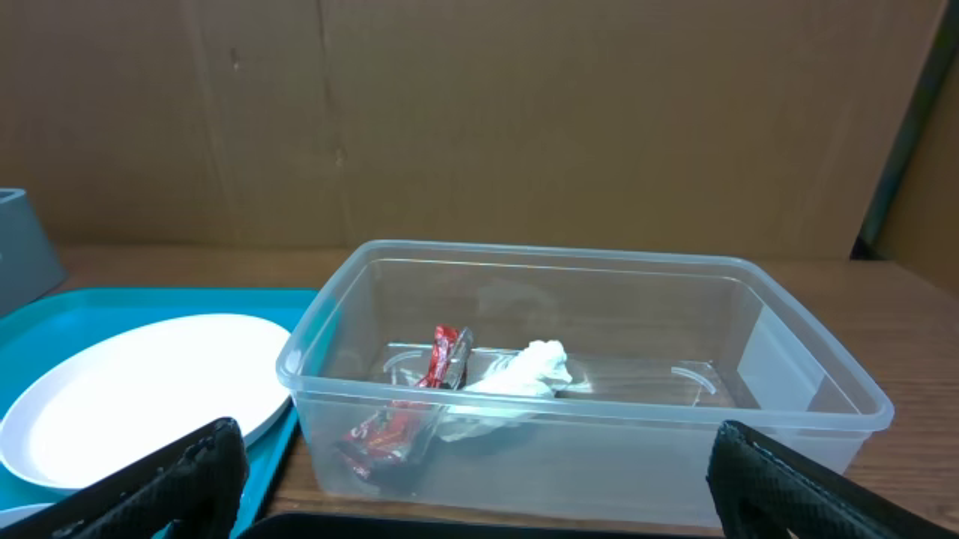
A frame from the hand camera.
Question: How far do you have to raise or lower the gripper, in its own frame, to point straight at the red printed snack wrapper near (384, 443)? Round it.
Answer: 0.13 meters down

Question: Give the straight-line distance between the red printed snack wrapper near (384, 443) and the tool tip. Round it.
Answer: approx. 0.19 meters

